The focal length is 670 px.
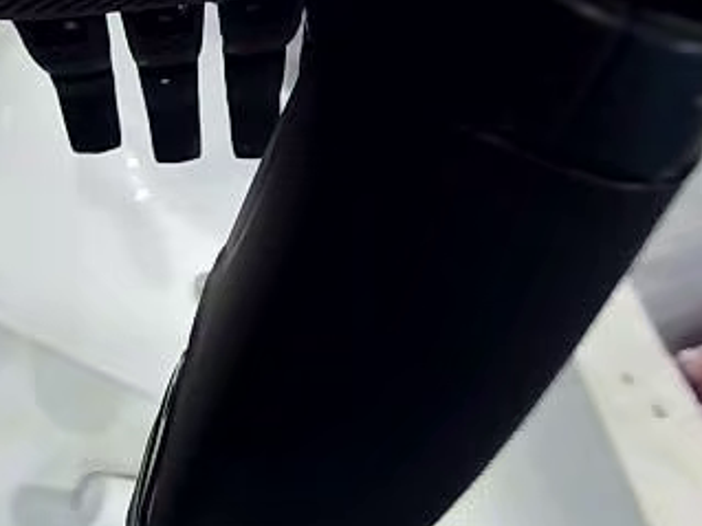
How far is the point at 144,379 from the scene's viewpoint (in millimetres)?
268

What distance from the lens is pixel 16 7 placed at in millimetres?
73

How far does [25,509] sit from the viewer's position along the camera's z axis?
20.7 cm

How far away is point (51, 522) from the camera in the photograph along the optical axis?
0.211 m

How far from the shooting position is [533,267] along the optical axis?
58 millimetres

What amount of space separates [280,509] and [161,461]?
1.9 centimetres

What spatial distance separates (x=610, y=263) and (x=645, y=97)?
16 mm

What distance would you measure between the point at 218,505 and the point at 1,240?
8.63 inches

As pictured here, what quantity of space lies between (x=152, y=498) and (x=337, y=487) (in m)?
0.029

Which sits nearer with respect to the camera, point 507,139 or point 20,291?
point 507,139

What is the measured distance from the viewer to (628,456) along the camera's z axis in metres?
0.565

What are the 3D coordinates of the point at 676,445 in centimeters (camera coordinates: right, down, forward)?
(26.5, 14.8, 62.8)

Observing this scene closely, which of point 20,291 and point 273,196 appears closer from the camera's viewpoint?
point 273,196

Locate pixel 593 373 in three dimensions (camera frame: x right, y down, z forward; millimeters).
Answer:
(197, 88, 611)

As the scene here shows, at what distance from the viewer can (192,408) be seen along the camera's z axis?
0.077 metres

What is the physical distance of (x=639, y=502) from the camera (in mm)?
529

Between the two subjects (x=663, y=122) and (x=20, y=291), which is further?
(x=20, y=291)

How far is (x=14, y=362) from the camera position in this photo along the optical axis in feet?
0.757

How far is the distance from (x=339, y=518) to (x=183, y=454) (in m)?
0.019

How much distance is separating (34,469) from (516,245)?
209 millimetres

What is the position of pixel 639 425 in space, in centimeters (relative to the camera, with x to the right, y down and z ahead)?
(22.9, 12.8, 60.6)
